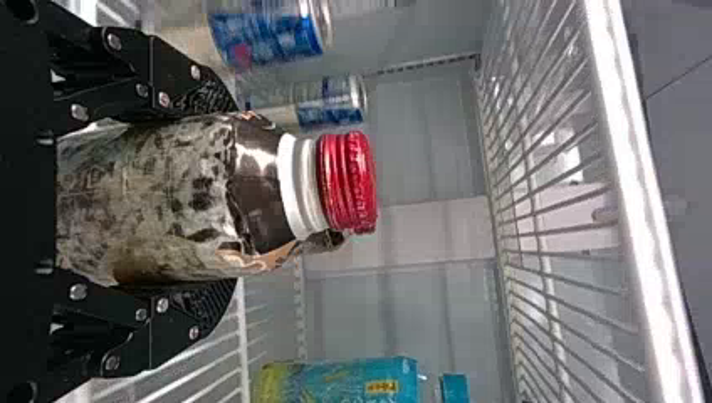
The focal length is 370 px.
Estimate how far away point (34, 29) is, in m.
0.083
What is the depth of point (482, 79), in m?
0.483
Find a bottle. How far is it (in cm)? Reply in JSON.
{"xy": [198, 197], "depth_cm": 12.3}
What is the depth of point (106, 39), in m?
0.106
